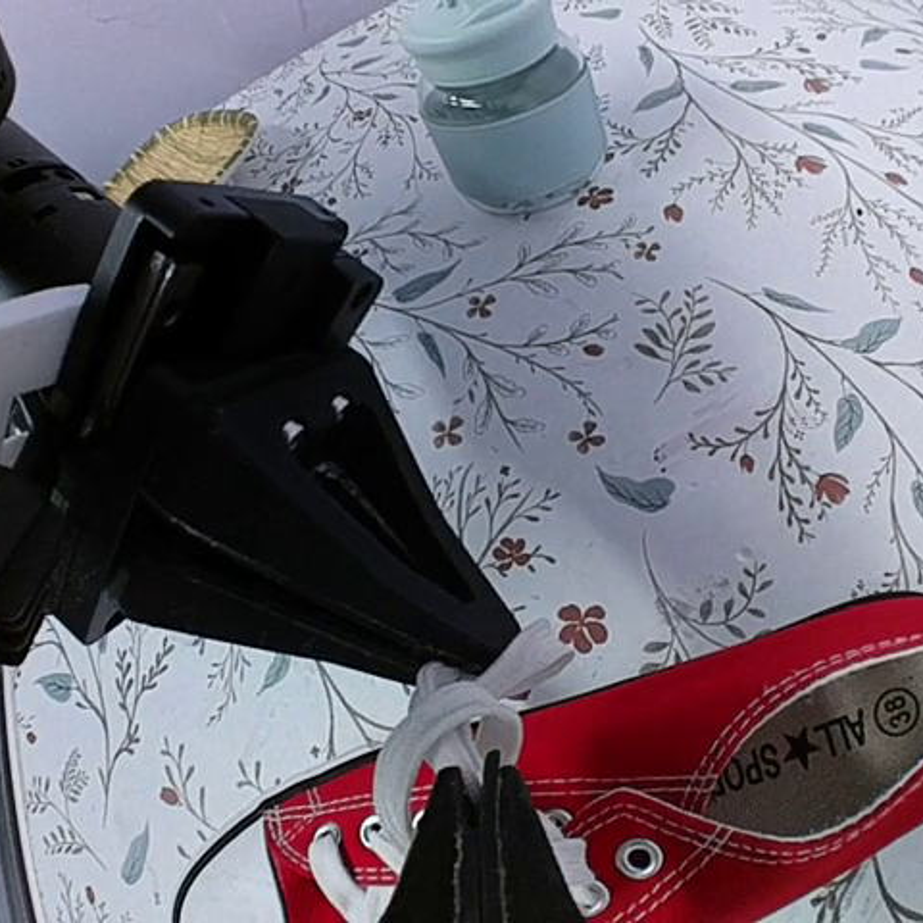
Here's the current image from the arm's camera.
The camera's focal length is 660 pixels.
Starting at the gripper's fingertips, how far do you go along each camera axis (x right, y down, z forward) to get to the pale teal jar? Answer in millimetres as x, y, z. (17, -197, 151)
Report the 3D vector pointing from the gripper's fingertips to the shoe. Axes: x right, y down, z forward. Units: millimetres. (88, 29, 47)
